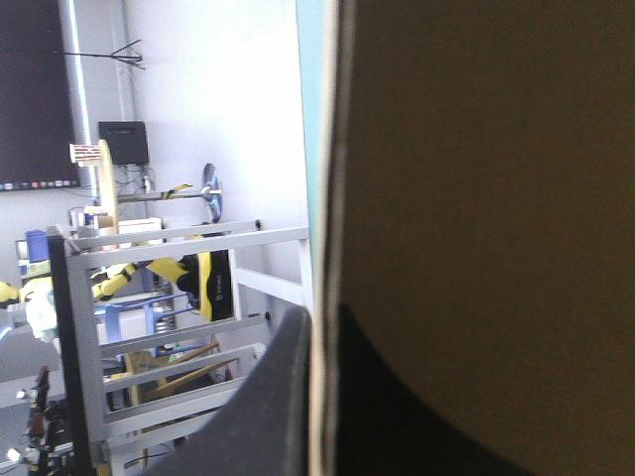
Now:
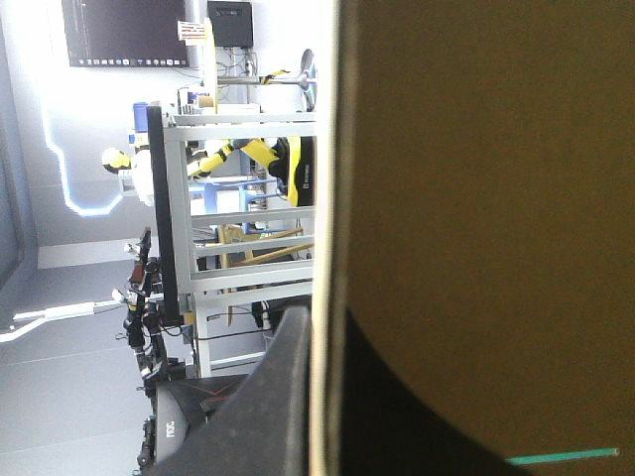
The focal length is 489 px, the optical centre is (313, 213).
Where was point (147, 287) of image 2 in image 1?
[51, 440]
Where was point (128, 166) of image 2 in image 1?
[16, 299]
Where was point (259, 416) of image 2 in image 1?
on the gripper
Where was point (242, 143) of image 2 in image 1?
[147, 262]
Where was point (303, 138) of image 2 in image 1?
[213, 252]
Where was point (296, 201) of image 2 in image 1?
[210, 315]
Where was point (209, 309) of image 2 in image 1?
[126, 456]
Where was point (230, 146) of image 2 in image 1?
[134, 264]
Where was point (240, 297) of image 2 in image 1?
[159, 435]
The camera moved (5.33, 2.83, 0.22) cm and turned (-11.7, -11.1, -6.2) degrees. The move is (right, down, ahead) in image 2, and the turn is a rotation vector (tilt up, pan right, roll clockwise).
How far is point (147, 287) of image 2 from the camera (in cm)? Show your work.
Match in image 1: (51, 440)
Lens distortion: small
With the camera's turn undone = (51, 440) rotated by (11.7, 11.1, 6.2) degrees = (160, 295)
Shift in x = 160 - 147 = 13 px
Pixels from centre = 160 - 313 = -153 px
Depth = (focal length · move right - pixels from centre · move ahead) / shift = (489 · 5.33 - (-153) · 0.22) / 13 = (2606.37 - (-33.66)) / 13 = 2640.03 / 13 = 203.1 cm
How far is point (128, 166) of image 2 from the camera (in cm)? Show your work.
Match in image 1: (16, 299)
Lens distortion: small
With the camera's turn undone = (16, 299) rotated by (11.7, 11.1, 6.2) degrees = (134, 171)
Shift in x = 134 - 128 = 6 px, too small to triangulate
Depth by eye ≈ 333.3 cm
